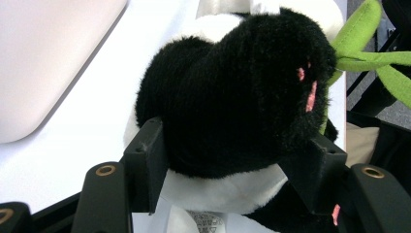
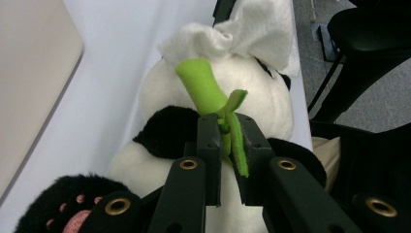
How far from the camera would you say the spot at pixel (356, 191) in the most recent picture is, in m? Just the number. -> 0.30
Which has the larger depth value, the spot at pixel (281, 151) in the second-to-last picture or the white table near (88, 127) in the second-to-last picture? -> white table near (88, 127) in the second-to-last picture
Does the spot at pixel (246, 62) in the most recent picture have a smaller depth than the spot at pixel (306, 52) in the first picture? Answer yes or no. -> No
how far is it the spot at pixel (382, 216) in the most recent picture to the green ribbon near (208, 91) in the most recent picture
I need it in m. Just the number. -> 0.08
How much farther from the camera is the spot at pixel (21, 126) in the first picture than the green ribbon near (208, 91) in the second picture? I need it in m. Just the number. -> 0.09
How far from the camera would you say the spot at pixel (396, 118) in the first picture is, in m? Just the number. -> 0.98
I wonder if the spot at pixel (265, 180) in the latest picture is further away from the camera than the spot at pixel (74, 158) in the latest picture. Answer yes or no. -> No
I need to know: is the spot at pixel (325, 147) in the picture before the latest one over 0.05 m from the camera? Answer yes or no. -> Yes
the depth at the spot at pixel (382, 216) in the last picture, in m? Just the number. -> 0.05
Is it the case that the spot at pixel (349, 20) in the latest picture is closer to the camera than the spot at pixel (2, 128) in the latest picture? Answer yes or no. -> No
